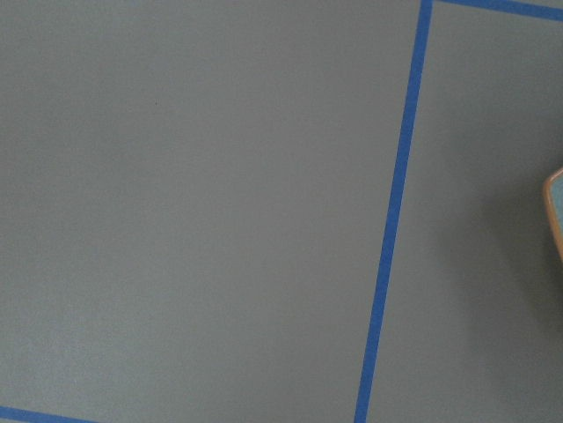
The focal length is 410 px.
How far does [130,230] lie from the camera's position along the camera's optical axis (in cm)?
34.3

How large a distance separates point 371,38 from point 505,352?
0.938 feet

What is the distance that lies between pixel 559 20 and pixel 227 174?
302 millimetres

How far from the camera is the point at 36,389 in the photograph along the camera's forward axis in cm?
34.9

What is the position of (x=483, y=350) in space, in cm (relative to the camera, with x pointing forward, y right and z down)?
(34.4, 17.0, 11.6)

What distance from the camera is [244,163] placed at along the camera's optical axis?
340 millimetres

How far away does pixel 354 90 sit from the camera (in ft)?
1.106

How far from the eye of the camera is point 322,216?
13.44 inches

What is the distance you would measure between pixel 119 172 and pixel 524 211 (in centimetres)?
33.9

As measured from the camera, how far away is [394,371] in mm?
346

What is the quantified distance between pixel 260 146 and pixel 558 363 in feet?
1.021

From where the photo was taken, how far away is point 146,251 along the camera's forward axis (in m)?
0.344

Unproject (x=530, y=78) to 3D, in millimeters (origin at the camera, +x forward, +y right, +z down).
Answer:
(336, 205, -111)

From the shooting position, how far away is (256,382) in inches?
13.67

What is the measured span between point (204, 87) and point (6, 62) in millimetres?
167

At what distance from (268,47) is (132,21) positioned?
0.376 feet

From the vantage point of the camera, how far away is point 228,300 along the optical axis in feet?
1.131

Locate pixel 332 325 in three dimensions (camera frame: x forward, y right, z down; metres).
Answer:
(0.345, 0.043, 0.095)
